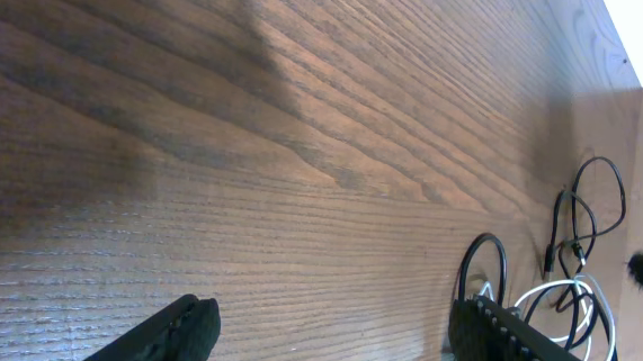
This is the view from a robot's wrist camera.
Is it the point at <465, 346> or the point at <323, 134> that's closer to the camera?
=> the point at <465, 346>
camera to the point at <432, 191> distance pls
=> 25.6 centimeters
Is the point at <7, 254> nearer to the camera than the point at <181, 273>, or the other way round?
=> the point at <7, 254>
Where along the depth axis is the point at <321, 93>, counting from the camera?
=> 18.4 centimeters
